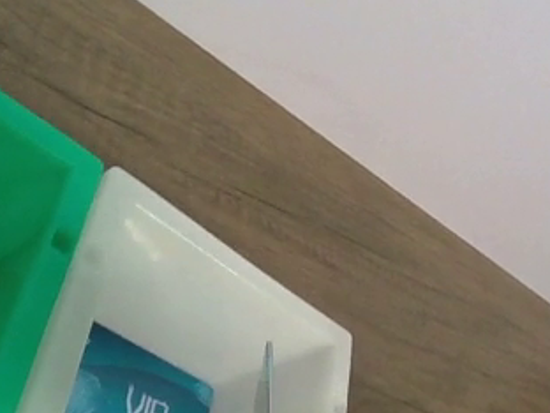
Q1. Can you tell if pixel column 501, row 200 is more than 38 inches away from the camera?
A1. Nope

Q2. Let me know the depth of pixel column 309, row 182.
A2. 17.7 inches

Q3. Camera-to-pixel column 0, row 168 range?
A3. 8.5 inches

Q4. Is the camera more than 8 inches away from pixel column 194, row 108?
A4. Yep

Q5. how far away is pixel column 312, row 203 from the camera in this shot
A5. 17.4 inches

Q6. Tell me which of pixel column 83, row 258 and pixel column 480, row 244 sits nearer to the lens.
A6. Pixel column 83, row 258

